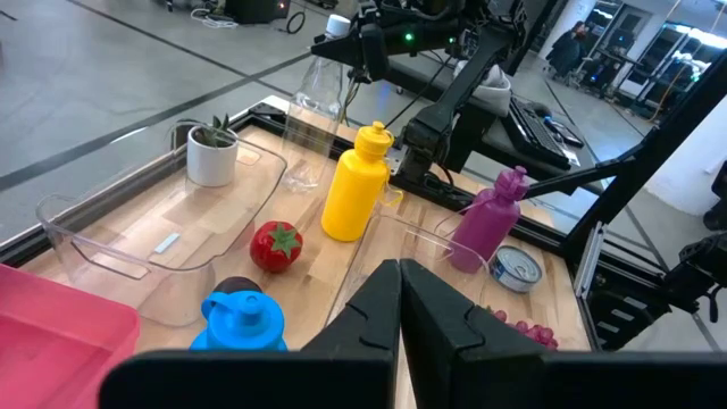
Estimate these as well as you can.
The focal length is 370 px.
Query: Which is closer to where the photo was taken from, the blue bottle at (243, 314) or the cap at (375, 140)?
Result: The blue bottle
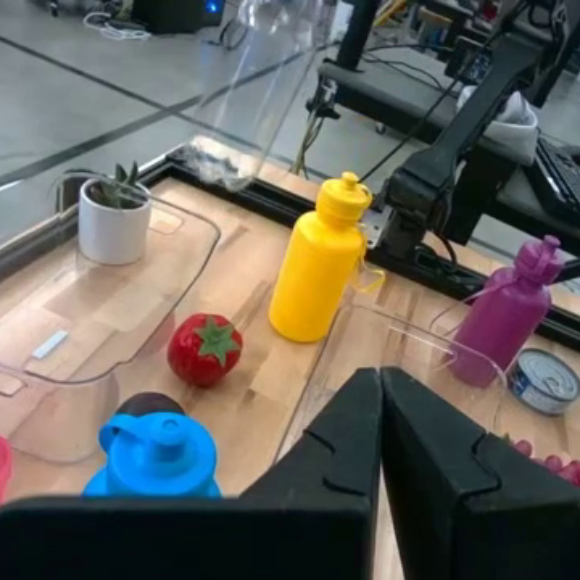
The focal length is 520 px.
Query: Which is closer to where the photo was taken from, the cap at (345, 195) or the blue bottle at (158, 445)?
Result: The blue bottle
